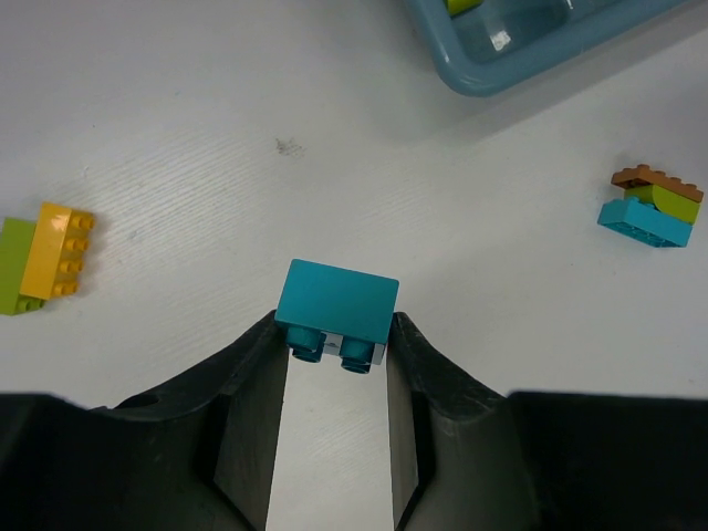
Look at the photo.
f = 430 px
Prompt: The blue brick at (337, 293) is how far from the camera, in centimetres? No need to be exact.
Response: Maybe 12 cm.

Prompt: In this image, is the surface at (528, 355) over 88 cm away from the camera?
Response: no

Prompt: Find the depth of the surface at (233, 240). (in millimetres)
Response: Approximately 334 mm.

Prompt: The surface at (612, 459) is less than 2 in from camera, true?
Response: yes

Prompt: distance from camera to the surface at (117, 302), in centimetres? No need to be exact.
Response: Maybe 32 cm.

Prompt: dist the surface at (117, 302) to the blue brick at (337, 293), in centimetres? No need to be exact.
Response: About 27 cm.

